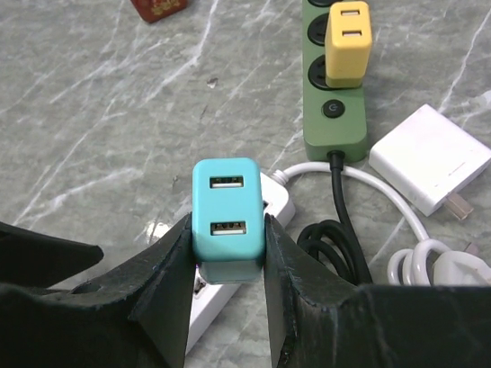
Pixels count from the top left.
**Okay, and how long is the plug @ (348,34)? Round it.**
My estimate is 0.06 m.

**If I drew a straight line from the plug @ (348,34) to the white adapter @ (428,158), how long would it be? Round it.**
Roughly 0.10 m in a straight line.

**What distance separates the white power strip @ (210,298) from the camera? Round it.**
I'd say 0.23 m.

